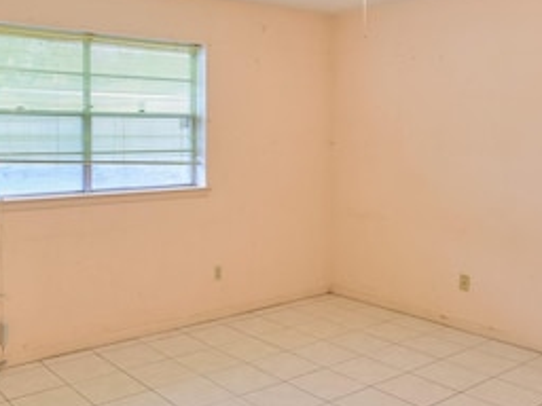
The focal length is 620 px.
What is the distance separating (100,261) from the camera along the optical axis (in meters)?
3.94

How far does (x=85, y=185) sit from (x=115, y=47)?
0.92 m

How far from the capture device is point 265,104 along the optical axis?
4.77 metres

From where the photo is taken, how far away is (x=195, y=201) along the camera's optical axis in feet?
14.5

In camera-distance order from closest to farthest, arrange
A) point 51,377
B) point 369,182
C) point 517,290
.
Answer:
point 51,377, point 517,290, point 369,182

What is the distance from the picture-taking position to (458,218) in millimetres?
4498

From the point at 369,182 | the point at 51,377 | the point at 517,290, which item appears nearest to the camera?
the point at 51,377

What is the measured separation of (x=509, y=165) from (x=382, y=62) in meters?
1.25

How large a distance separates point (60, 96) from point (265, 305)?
228cm

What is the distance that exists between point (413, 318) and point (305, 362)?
1.25 metres

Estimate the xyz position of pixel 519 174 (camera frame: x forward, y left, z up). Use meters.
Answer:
(4.15, -1.57, 0.20)

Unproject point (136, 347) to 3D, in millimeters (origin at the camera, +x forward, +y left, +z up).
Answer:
(3986, 863, -900)

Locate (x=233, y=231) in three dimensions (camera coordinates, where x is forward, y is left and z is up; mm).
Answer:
(4667, 291, -196)

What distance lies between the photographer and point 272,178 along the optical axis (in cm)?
489

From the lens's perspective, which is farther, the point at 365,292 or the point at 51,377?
the point at 365,292

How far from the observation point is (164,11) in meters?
4.04

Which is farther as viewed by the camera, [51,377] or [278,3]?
[278,3]

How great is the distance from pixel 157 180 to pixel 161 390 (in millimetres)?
1480

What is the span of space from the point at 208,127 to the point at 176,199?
22.4 inches

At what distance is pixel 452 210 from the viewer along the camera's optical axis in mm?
4531

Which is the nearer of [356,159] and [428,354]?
[428,354]

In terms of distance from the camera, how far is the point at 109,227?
3.96 meters

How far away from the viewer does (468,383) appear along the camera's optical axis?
3641 millimetres
